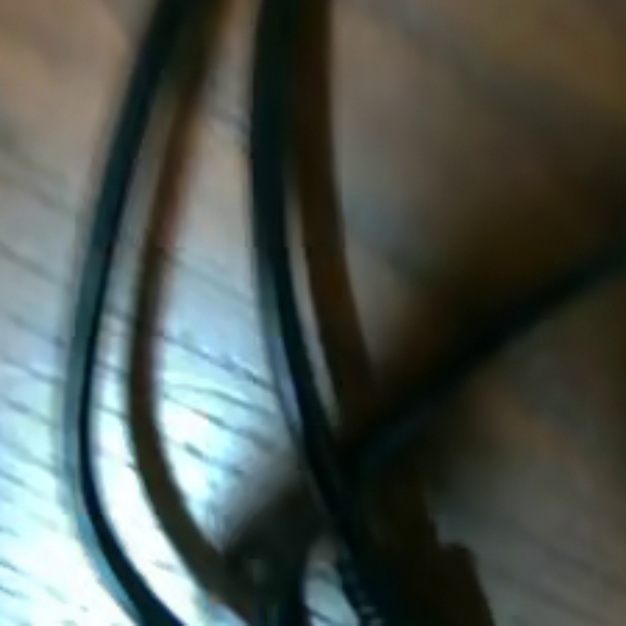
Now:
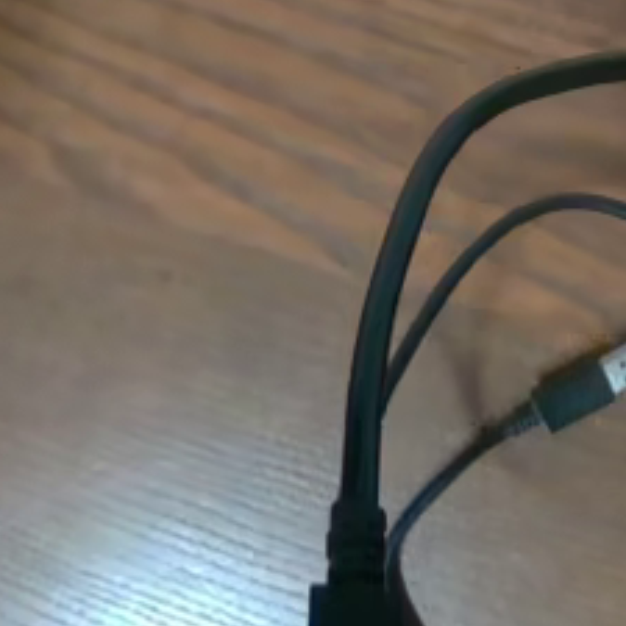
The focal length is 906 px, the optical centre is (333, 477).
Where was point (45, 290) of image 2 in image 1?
out of view
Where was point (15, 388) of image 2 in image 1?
out of view
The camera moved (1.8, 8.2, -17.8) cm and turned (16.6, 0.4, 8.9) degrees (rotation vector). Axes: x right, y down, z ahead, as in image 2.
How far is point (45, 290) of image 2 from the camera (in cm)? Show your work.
In image 1: out of view, so can't triangulate
Depth by eye ≈ 28.9 cm
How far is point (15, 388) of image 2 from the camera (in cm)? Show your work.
In image 1: out of view, so can't triangulate
Depth by eye ≈ 29.3 cm
